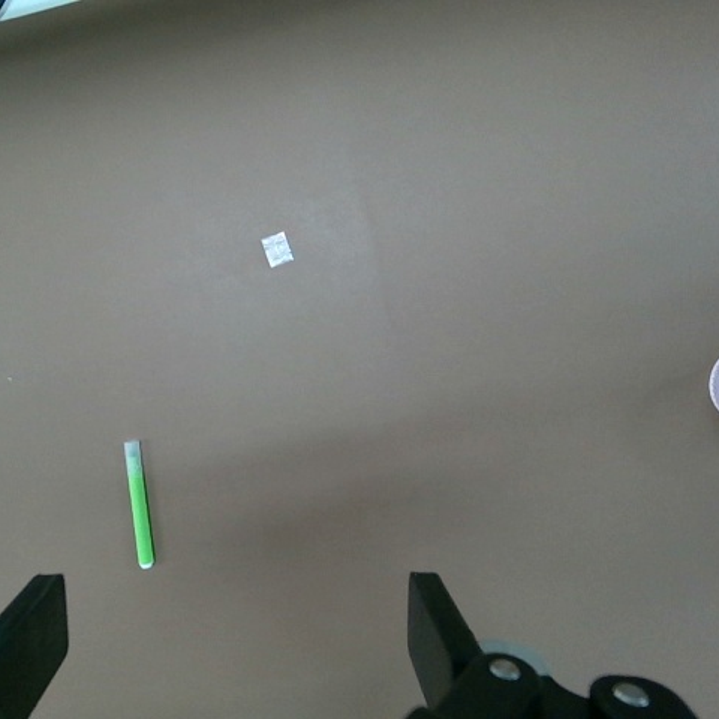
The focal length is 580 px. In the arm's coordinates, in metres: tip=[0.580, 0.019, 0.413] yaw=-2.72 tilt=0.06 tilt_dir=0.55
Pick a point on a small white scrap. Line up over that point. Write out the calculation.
Small white scrap: pixel (276, 246)
Spot straight below the gripper: (289, 388)
Error right in the picture ≈ -0.012 m
Error up in the picture ≈ 0.140 m
Picture right, in the arm's axes = (cos(yaw), sin(yaw)) = (cos(-2.72), sin(-2.72)) = (-0.912, -0.409)
Picture up, in the arm's axes = (-sin(yaw), cos(yaw)) = (0.409, -0.912)
Move = error right × picture right + error up × picture up = -0.012 × (-0.912, -0.409) + 0.140 × (0.409, -0.912) = (0.068, -0.123) m
Target = tip + move = (0.580, 0.019) + (0.068, -0.123) = (0.648, -0.104) m
Length of the move = √(0.068² + (-0.123)²) = 0.141 m
Lined up before the move (within 0.02 m)? 0.141 ≥ 0.02, so no
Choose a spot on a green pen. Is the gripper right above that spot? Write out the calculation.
Green pen: pixel (132, 448)
Spot straight below the gripper: (289, 388)
Error right in the picture ≈ -0.160 m
Error up in the picture ≈ -0.060 m
Picture right, in the arm's axes = (cos(yaw), sin(yaw)) = (cos(-2.72), sin(-2.72)) = (-0.912, -0.409)
Picture up, in the arm's axes = (-sin(yaw), cos(yaw)) = (0.409, -0.912)
Move = error right × picture right + error up × picture up = -0.160 × (-0.912, -0.409) + (-0.060) × (0.409, -0.912) = (0.121, 0.120) m
Target = tip + move = (0.580, 0.019) + (0.121, 0.120) = (0.701, 0.139) m
Length of the move = √(0.121² + 0.120²) = 0.170 m
Lined up (within 0.02 m)? 0.170 ≥ 0.02, so no
